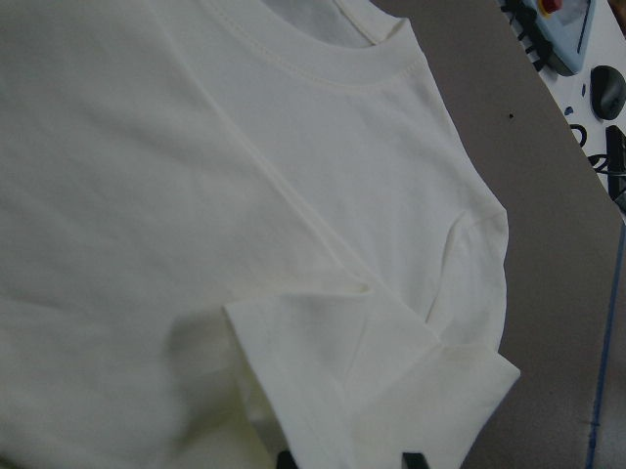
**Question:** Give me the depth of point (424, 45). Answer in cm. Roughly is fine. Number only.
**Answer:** 29

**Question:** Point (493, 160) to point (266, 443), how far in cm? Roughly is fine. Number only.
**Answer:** 26

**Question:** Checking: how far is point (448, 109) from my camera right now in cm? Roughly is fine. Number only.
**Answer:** 30

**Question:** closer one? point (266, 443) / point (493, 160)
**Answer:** point (266, 443)

